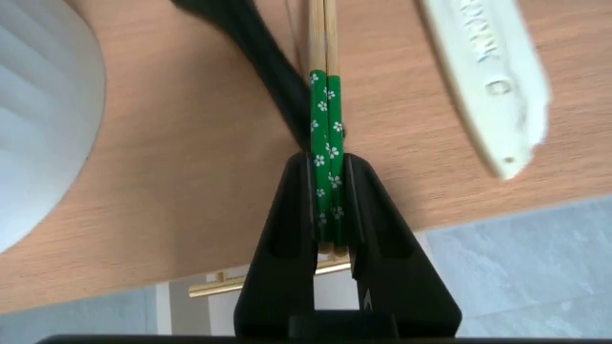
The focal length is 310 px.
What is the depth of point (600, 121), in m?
0.16
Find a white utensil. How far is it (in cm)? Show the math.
Pixel: (488, 77)
Edge pixels: (451, 94), (540, 60)
Span in pixels = √((540 - 451)² + (94 - 60)²) = 95 px
Physical span ≈ 5.2 cm
Distance = focal length × physical span / span in pixels = 310 × 5.2 / 95 = 17.0 cm
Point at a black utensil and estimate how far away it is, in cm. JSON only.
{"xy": [251, 48], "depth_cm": 16.6}
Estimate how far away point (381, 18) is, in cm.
18.3
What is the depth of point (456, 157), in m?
0.16
